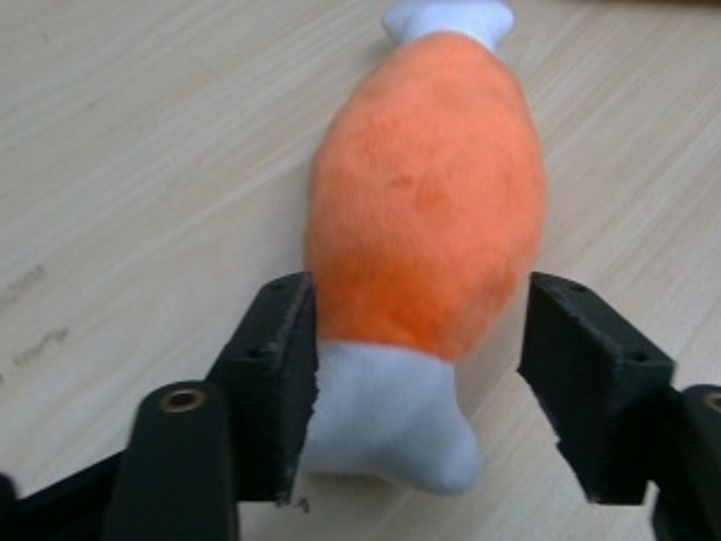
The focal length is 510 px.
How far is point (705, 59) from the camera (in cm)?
23.9
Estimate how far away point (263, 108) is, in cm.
21.9
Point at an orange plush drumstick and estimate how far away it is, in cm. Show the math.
Location: (422, 228)
Opposite edges: (308, 228), (533, 254)
Size in pixels = sqrt((533 - 308)^2 + (254 - 228)^2) = 226 px
Physical size: about 6.5 cm
Distance = focal length * physical size / size in pixels = 510 * 6.5 / 226 = 14.7 cm
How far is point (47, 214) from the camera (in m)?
0.193
